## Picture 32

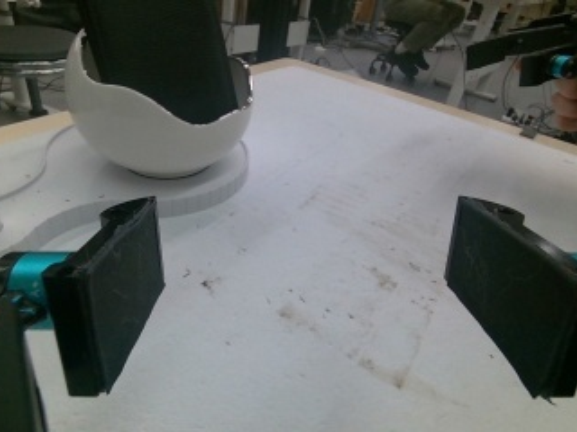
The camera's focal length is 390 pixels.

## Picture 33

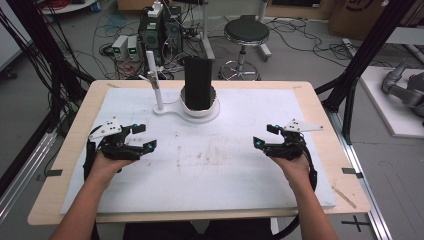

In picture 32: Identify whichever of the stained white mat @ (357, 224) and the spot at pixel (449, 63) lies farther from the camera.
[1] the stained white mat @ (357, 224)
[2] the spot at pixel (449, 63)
[2]
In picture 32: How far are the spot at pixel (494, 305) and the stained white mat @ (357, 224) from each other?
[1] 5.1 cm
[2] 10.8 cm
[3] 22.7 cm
[3]
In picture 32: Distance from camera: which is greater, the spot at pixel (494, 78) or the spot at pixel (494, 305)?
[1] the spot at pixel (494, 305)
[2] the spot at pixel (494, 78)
[2]
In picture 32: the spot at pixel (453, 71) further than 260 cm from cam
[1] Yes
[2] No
[1]
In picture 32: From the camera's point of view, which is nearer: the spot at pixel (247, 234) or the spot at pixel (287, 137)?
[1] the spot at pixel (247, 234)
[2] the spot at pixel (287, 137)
[1]
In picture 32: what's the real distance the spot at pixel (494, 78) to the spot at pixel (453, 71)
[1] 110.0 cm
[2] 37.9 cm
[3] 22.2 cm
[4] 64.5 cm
[2]
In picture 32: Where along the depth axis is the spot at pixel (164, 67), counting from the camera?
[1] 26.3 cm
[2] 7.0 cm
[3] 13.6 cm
[1]
